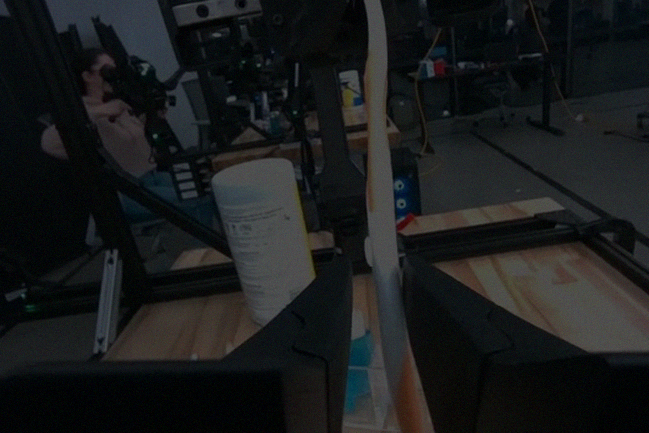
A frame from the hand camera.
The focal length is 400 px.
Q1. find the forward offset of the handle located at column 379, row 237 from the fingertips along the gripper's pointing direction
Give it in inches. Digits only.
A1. 0.4

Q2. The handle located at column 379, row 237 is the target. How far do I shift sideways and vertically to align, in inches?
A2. left 0.0, up 0.3

